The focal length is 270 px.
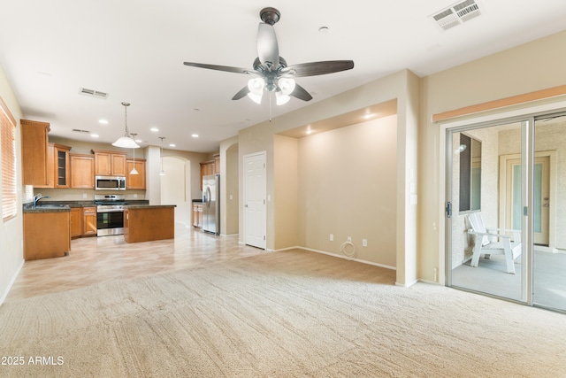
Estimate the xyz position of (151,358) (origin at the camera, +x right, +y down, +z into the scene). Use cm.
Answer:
(-97, 124, 196)

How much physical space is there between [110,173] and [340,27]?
7949 millimetres

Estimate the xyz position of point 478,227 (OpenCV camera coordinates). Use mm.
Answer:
(2507, 498, 3398)

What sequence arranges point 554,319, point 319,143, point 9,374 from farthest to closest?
point 319,143 → point 554,319 → point 9,374

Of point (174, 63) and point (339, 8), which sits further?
point (174, 63)

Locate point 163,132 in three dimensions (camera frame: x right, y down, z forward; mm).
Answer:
(-2960, -1398, 6559)

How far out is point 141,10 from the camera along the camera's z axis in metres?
2.25

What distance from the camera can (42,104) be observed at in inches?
178

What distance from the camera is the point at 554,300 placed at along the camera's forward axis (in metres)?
2.78

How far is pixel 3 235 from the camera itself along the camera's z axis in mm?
3205

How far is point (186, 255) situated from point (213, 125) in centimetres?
284

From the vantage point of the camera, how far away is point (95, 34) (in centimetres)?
258

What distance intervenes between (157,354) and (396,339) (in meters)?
1.89

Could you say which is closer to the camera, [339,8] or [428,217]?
[339,8]

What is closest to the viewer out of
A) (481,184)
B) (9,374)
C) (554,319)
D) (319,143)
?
(9,374)

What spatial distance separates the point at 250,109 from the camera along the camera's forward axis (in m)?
4.89

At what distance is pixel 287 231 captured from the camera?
5.71 m

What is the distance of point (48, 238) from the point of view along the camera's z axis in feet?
16.4

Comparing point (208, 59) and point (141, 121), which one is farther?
point (141, 121)

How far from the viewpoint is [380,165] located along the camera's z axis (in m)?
4.42

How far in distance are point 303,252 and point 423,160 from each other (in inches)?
113

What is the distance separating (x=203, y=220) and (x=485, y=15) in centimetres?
787

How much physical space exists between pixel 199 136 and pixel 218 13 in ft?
16.7
